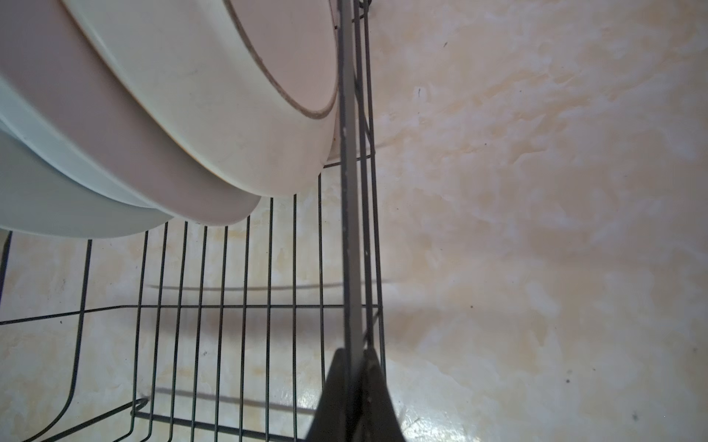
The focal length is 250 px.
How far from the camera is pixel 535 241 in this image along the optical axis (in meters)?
0.19

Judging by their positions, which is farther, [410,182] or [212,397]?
[212,397]

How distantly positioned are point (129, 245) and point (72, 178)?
0.30 meters

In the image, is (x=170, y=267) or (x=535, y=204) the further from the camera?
(x=170, y=267)

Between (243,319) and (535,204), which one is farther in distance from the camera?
(243,319)

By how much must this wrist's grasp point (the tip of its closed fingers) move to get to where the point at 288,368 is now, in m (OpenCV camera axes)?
(-0.058, 0.078, 0.138)

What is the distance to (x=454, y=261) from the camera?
0.20 metres

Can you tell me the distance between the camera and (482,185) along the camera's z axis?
20.6cm

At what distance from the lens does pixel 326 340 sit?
226 mm

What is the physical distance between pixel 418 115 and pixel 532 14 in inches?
4.73

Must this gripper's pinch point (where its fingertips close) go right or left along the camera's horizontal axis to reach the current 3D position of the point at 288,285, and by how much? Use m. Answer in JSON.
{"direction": "left", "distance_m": 0.061}

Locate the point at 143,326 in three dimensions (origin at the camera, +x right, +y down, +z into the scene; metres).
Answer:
(-0.246, 0.114, 0.291)

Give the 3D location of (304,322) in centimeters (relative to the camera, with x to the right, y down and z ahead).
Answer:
(-4.5, 8.8, 23.4)

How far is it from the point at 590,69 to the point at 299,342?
324 millimetres

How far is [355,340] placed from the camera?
73mm

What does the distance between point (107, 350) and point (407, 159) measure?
0.41 metres

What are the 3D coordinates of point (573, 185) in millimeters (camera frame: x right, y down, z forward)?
(168, -27, 186)

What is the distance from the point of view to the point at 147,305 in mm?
293

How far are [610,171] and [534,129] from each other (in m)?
0.06

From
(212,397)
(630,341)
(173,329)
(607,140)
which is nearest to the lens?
(630,341)

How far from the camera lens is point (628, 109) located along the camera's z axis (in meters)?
0.18

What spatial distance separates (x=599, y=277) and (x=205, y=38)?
0.26 meters

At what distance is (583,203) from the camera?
0.600ft

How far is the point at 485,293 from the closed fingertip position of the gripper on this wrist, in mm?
145

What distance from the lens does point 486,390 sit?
185mm

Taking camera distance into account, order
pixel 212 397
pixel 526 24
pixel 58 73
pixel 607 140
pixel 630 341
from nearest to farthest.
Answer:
pixel 58 73
pixel 630 341
pixel 607 140
pixel 526 24
pixel 212 397

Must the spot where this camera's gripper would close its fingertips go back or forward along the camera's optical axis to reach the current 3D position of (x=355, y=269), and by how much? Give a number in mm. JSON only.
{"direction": "back", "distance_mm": 19}
